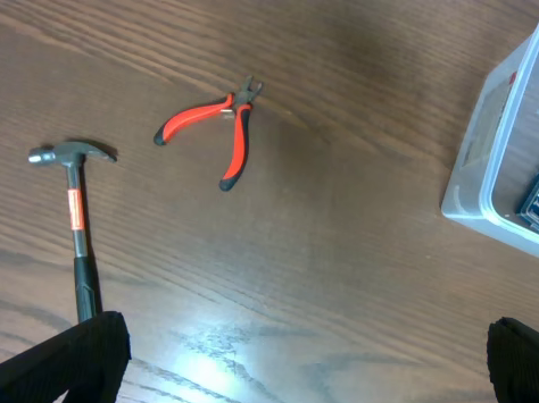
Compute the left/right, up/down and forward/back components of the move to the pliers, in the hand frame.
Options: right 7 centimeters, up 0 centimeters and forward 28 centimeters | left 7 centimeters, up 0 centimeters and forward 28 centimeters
left 7 centimeters, up 0 centimeters and forward 28 centimeters
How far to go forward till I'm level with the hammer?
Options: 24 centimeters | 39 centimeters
24 centimeters
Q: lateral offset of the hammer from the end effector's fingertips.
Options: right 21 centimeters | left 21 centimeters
left 21 centimeters
